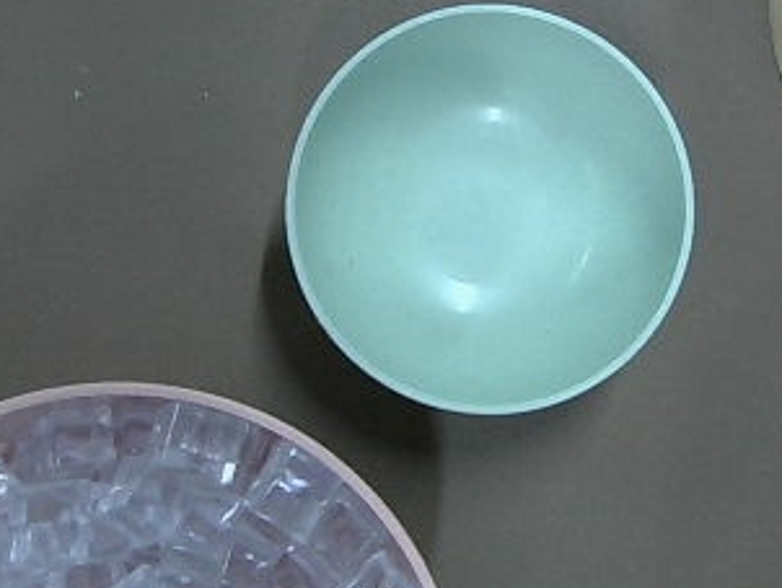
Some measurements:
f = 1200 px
### narrower than 20 cm, the pale green bowl seen at (x=488, y=208)? Return a boolean.
True

### i need the depth for the pale green bowl seen at (x=488, y=208)
Use centimetres.
~43.9 cm.

